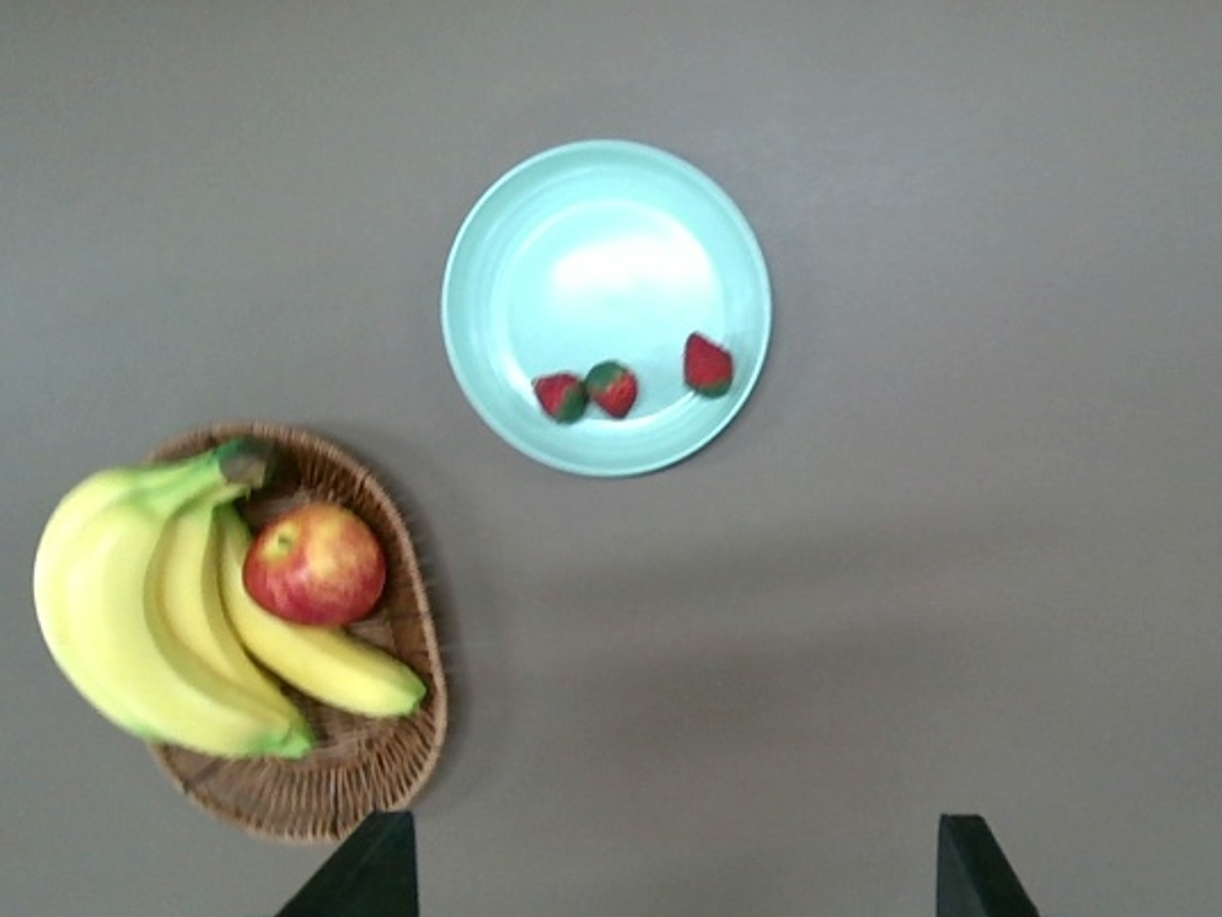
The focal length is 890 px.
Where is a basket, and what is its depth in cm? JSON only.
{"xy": [368, 763], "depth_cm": 59.1}
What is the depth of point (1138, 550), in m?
0.573
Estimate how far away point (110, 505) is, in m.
0.477
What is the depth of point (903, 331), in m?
0.552
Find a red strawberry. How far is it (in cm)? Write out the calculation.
Position in the image: (707, 361)
Opposite edges: (709, 338), (709, 395)
Size in the image = 395 - 338 = 57 px
Actual size ~ 3.4 cm
Depth = focal length * actual size / size in the image = 890 * 3.4 / 57 = 53.1 cm
